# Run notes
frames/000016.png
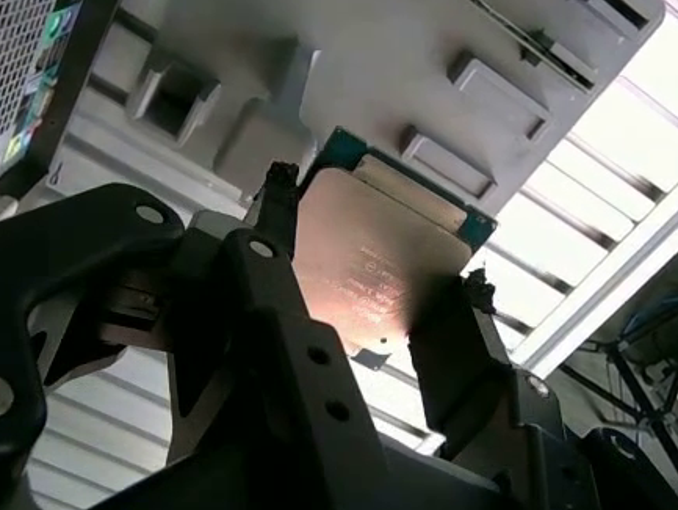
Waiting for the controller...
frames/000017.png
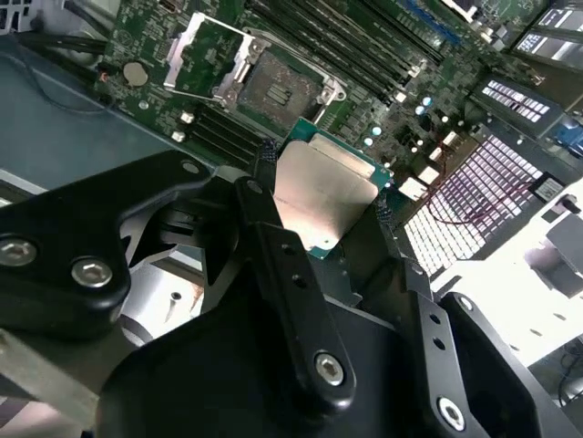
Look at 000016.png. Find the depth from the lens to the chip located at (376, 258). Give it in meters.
0.15
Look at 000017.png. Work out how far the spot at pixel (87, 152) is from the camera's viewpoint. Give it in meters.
0.28
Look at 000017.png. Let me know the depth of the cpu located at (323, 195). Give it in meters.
0.15
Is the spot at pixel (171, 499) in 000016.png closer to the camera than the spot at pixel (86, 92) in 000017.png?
Yes.
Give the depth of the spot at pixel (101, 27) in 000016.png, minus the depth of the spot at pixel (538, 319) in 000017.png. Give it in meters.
-0.18
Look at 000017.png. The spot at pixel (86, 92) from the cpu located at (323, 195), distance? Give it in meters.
0.28
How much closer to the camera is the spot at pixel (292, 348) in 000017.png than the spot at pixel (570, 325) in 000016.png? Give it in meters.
0.37
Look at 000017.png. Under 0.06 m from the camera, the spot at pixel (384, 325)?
No.
